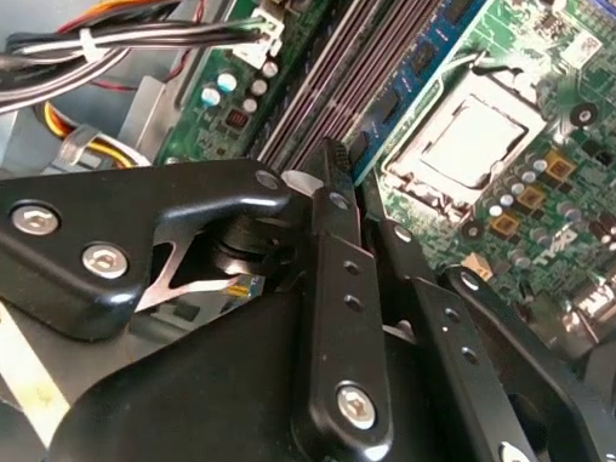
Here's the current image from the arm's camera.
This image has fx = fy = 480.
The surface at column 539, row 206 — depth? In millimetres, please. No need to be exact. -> 240 mm or so.
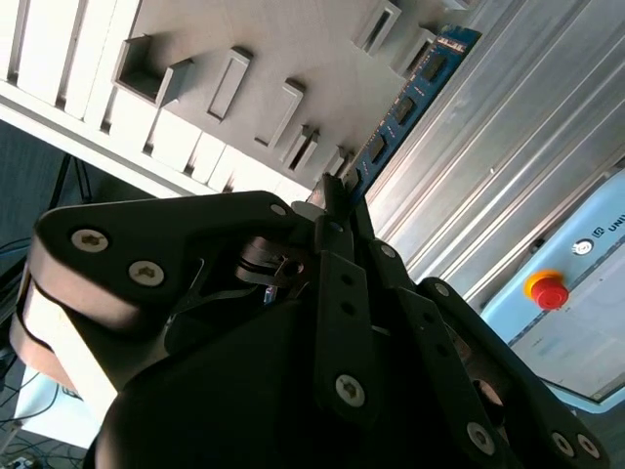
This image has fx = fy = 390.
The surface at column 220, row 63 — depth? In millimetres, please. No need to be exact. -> 301 mm or so.
